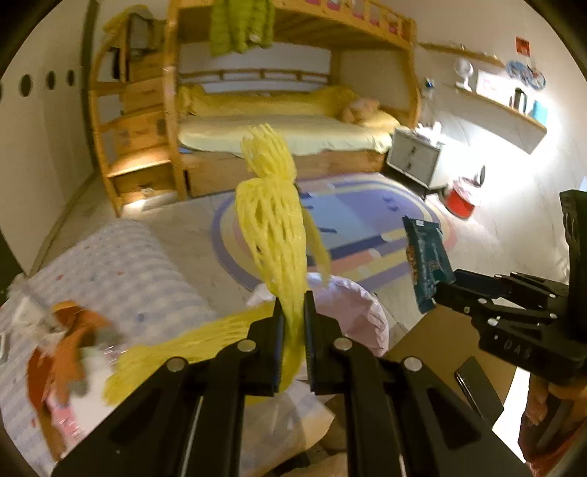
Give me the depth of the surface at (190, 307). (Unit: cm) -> 24.7 centimetres
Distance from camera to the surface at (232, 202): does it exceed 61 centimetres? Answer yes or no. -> yes
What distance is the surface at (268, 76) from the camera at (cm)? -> 201.8 centimetres
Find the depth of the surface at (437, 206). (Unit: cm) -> 139.9 centimetres
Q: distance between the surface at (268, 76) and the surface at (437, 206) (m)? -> 2.215 metres
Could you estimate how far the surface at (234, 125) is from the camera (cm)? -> 122.5 centimetres
